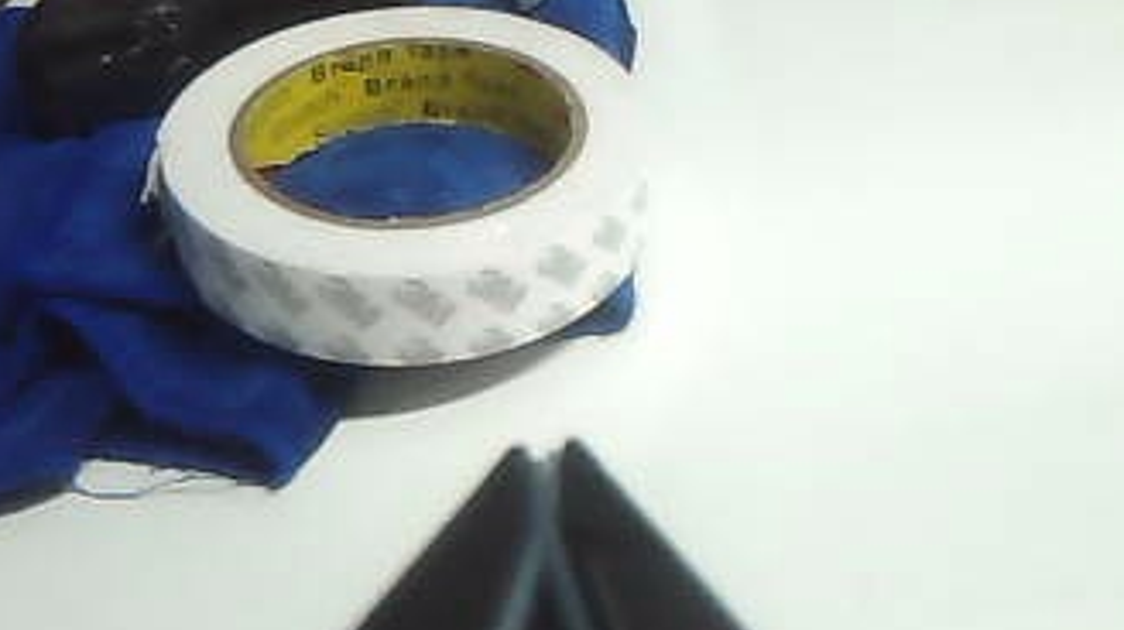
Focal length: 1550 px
Query: Would you say the tape roll at pixel 484,279 is wider than 4 cm? (Y/N)
Result: Y
